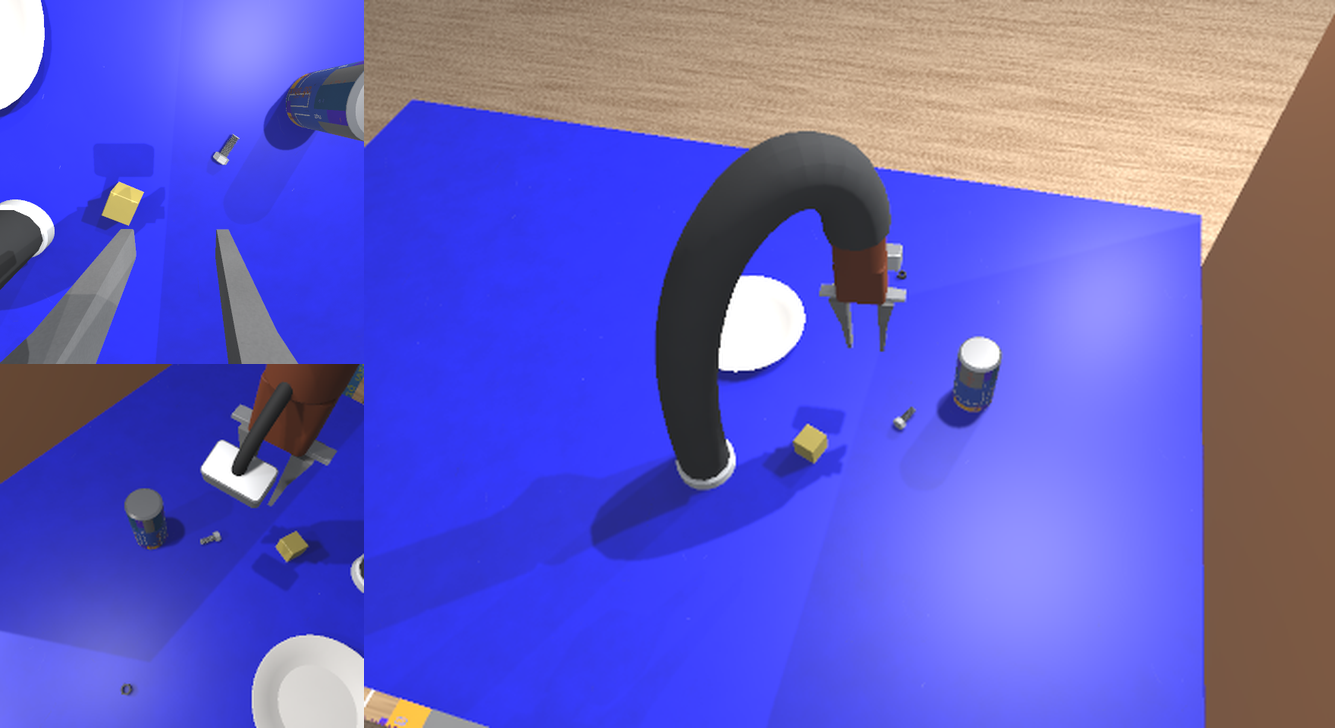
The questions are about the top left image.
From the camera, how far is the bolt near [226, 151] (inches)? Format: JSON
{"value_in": 11.1}
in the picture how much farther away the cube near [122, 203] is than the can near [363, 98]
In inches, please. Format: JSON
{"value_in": 5.2}
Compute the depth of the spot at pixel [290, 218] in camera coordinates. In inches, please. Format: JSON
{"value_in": 12.9}
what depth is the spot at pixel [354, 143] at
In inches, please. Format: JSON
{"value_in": 11.2}
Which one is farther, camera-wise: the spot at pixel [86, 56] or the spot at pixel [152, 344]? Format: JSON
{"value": "spot at pixel [152, 344]"}
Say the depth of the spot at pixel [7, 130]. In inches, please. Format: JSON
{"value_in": 11.6}
